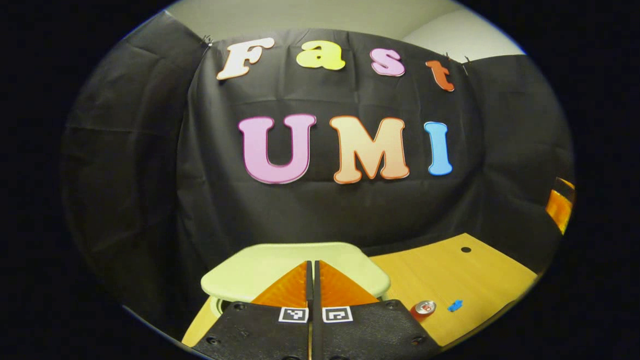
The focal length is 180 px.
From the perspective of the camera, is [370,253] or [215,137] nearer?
[215,137]

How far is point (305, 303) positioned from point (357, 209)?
0.641 m

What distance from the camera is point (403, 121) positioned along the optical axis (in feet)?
2.156

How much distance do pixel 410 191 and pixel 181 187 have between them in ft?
3.366

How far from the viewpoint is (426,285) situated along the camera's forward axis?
37.6cm

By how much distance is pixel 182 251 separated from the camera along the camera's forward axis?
55.8cm

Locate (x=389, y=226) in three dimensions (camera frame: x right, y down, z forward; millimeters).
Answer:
(316, 238, 716)

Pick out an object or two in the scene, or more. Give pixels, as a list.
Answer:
- can (423,307)
- pale green bin lid (249,274)

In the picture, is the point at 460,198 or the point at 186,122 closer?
the point at 186,122

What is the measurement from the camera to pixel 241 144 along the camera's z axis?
62.9 cm

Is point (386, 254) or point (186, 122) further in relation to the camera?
point (386, 254)

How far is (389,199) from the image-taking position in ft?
2.270

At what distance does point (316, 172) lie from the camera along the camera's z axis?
65.9 cm

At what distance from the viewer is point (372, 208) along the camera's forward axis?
27.35 inches

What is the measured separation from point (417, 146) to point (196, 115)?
1.011m

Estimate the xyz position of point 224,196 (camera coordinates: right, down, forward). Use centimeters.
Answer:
(-40.4, 8.0, 65.5)

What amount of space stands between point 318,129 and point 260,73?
16.11 inches

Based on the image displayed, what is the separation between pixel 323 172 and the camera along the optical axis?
25.99 inches
